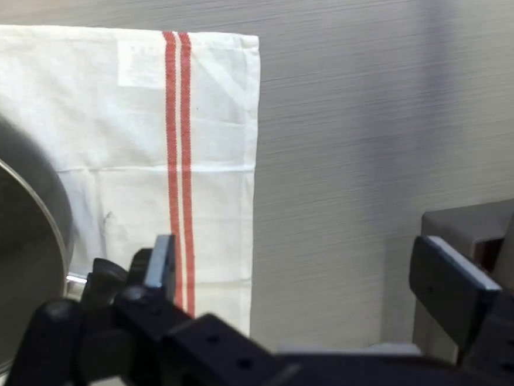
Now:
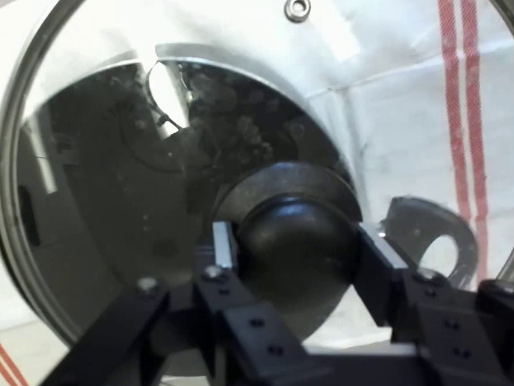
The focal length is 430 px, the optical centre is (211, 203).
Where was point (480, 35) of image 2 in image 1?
[192, 159]
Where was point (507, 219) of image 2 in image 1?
[206, 290]
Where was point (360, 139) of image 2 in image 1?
[103, 210]
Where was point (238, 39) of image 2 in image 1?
[15, 113]
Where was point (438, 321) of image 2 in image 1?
on the gripper
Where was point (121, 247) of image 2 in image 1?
out of view
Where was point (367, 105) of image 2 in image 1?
[112, 187]
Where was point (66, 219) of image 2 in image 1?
out of view
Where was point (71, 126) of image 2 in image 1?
out of view
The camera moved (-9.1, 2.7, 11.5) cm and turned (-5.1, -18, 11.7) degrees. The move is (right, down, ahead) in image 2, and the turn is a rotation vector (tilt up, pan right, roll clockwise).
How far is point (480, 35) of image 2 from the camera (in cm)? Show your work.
In image 1: (192, 159)
Lens distortion: small
With the camera's turn undone = (192, 159) rotated by (5.1, 18, -11.7) degrees = (317, 108)
Shift in x = 317 − 480 = -163 px
Pixels from centre = 317 − 211 = 106 px
Depth = (focal length × move right − pixels from centre × move ahead) / shift = (430 × (-9.1) − 106 × 11.5) / (-163) = (-3913 − 1219) / (-163) = -5132 / (-163) = 31.5 cm
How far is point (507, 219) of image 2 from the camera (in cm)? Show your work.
In image 1: (206, 290)
Lens distortion: small
With the camera's turn undone = (206, 290) rotated by (5.1, 18, -11.7) degrees = (358, 239)
Shift in x = 358 − 507 = -149 px
Pixels from centre = 358 − 211 = 147 px
Depth = (focal length × move right − pixels from centre × move ahead) / shift = (430 × (-9.1) − 147 × 11.5) / (-149) = (-3913 − 1690.5) / (-149) = -5603.5 / (-149) = 37.6 cm
